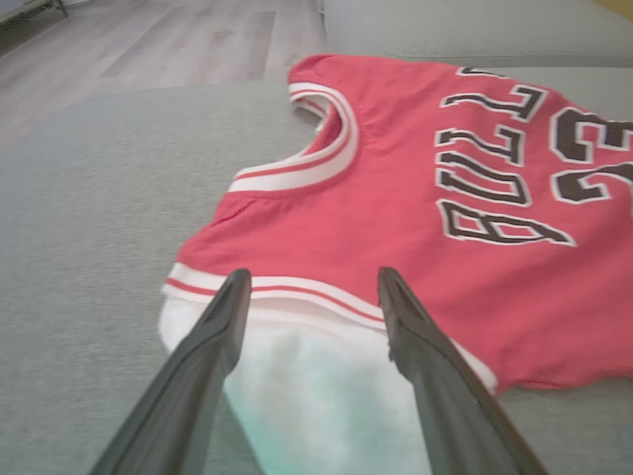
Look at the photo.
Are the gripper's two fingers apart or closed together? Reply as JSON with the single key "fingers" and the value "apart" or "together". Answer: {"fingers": "apart"}
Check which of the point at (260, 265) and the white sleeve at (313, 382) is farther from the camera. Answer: point at (260, 265)
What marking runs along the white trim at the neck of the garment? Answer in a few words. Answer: a thin red stripe
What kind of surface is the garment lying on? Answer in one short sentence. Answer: The garment is lying on a grey, fabric-like surface.
